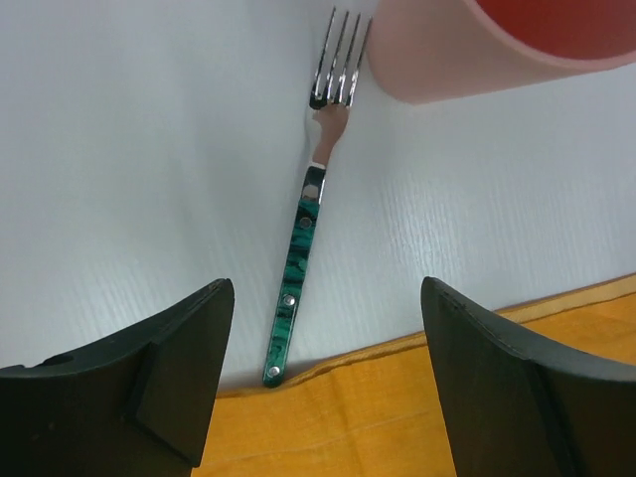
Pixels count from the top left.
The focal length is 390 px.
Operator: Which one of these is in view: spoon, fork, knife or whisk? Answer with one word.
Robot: Fork
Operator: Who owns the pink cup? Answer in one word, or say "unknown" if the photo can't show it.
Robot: Unknown
Operator: the cup located at (478, 51) further than 300mm from cam
True or false?
Robot: false
Operator: Which of the placemat located at (397, 417) and the surface at (349, 57) is at the front, depth-wise?
Robot: surface at (349, 57)
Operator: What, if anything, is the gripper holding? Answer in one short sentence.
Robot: The gripper is not holding anything.
Operator: Which lies at a shorter distance from the camera: the surface at (132, 57) or the surface at (45, 448)?
Robot: surface at (45, 448)
Operator: Quick check: how far is the surface at (349, 57) from the surface at (132, 57)? Measure in mm. Digits only.
Robot: 115
